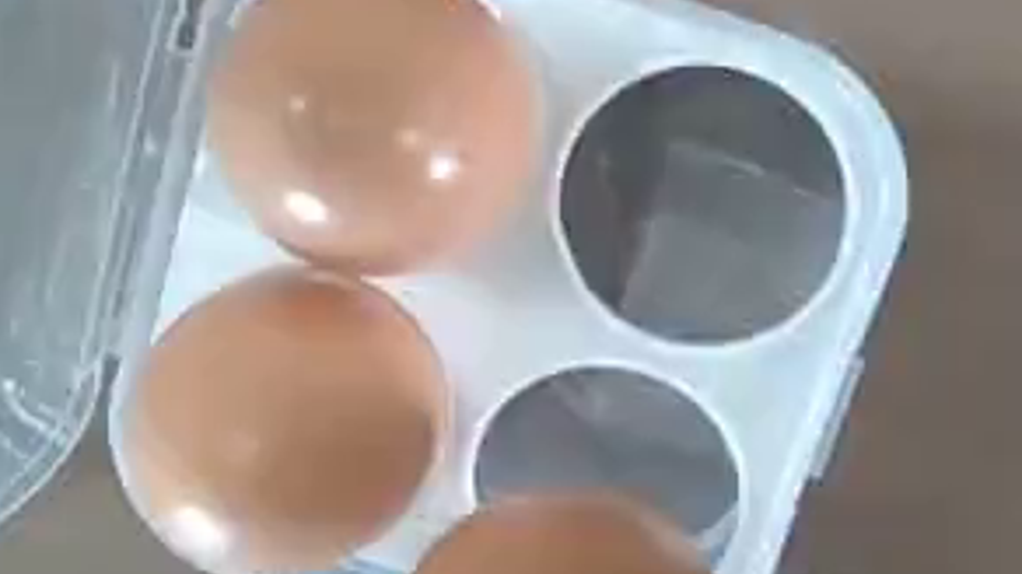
Prompt: How far should the jaws open to grab the brown egg located at (x=372, y=117)? Answer in a sentence.
Response: That'd be about 42 millimeters.

